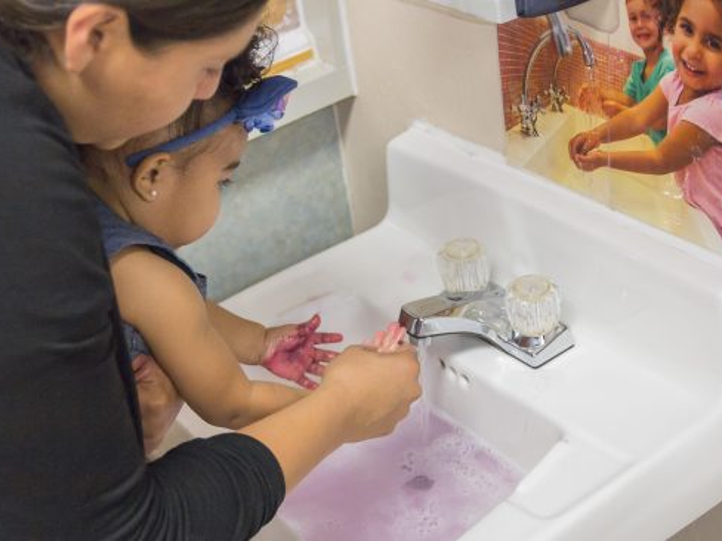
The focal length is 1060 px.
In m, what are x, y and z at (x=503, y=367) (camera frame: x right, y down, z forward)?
(0.12, 0.08, 0.93)

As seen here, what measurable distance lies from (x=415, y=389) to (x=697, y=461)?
222 mm

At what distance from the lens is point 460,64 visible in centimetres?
99

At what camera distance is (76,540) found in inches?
23.0

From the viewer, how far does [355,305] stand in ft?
3.51

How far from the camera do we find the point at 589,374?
902 mm

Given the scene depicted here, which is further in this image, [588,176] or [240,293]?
[240,293]

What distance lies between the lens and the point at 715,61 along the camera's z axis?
2.44 feet

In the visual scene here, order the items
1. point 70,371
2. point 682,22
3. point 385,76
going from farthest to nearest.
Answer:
point 385,76, point 682,22, point 70,371

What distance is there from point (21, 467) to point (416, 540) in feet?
1.41

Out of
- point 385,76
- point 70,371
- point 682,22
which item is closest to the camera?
point 70,371

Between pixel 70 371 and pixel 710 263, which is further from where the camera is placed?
pixel 710 263

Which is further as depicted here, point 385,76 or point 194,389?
point 385,76

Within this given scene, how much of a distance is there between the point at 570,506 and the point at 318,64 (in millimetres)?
578

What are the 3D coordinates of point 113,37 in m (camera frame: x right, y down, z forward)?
(-0.13, -0.12, 0.54)

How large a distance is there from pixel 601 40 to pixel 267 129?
0.27 metres

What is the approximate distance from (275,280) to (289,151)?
0.53ft

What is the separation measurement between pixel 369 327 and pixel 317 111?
273 mm

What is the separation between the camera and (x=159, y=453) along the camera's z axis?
0.96 meters

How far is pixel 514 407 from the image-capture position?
0.90 metres

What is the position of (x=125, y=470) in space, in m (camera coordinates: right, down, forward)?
(-0.13, 0.11, 0.59)

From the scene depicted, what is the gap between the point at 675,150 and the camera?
810mm

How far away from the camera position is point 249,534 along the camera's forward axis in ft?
2.21
